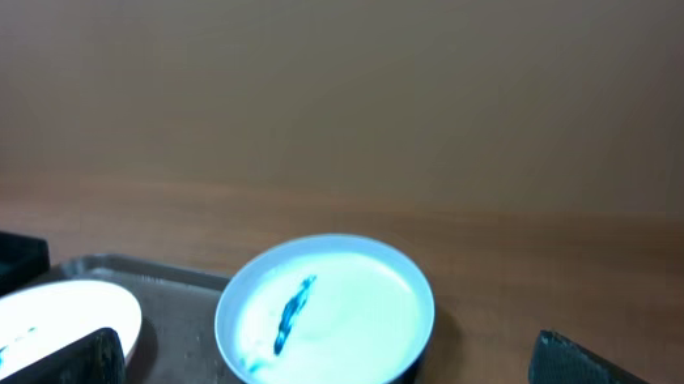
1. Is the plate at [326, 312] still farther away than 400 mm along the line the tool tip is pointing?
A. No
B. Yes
A.
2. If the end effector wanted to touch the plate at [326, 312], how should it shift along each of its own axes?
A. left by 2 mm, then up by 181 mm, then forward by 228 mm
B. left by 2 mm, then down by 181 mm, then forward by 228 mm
B.
